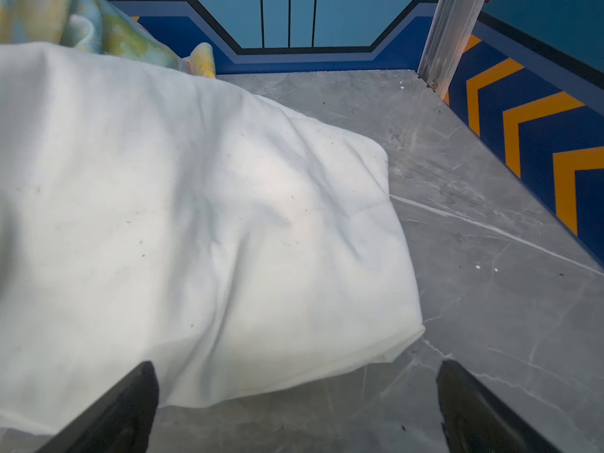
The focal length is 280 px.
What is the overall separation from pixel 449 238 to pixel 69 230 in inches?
9.01

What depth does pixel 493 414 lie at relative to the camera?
0.233 ft

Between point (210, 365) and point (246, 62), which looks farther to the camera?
point (246, 62)

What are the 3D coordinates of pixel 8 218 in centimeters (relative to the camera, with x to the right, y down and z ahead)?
(-10.7, -0.3, 10.3)

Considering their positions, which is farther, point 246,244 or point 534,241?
point 534,241

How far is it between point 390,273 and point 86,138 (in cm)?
15.4

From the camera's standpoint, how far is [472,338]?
17.2 centimetres

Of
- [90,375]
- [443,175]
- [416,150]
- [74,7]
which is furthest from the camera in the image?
[416,150]

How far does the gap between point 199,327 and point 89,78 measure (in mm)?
102

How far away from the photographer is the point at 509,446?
6.5 centimetres

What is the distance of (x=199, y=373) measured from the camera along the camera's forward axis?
4.84 inches

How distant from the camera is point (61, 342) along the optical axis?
0.10 m

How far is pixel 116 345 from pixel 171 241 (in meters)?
0.04

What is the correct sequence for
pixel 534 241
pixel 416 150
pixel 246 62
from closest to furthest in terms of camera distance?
pixel 534 241 → pixel 416 150 → pixel 246 62

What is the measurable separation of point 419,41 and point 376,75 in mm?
108

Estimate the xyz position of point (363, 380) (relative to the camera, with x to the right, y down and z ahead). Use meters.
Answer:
(0.033, 0.076, 0.155)

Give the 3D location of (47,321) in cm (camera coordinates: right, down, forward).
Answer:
(-9.3, 3.2, 10.5)

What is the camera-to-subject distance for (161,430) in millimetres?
137

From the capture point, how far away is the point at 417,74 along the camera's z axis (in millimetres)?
457

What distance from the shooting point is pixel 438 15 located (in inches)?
15.53

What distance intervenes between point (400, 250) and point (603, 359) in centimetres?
12.7

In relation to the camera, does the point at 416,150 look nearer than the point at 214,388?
No

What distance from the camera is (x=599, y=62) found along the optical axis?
9.89 inches
